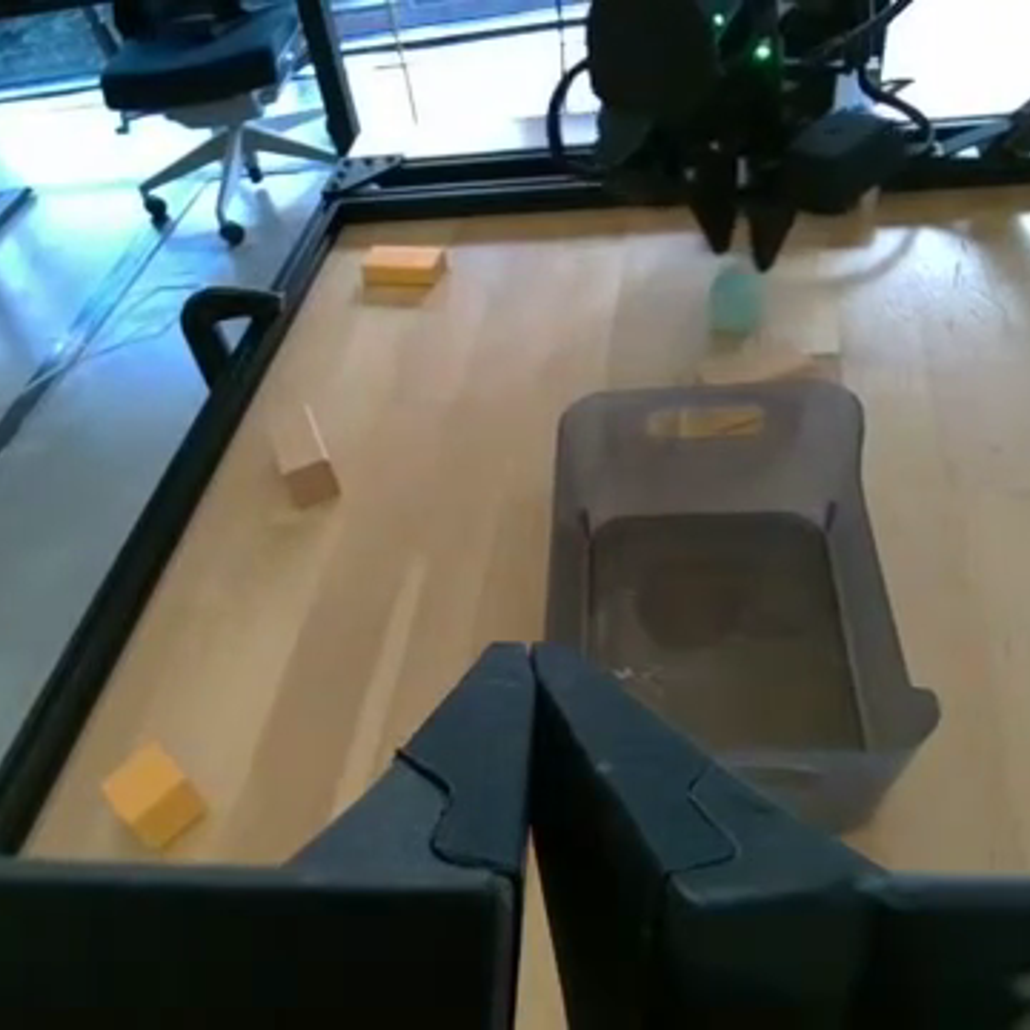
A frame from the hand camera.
Next: the orange block @ x=153, y=796 or the small teal block @ x=736, y=296, which is closer to the camera? Answer in a sentence.
The orange block is closer.
What width must the gripper clear to close on the orange block @ x=153, y=796? In m, please. Tell me briefly.
Probably around 0.041 meters.
Let me check the distance from the orange block @ x=153, y=796 to the small teal block @ x=736, y=296. In m, please. Tell me briefly.
Around 0.479 meters, point to point.
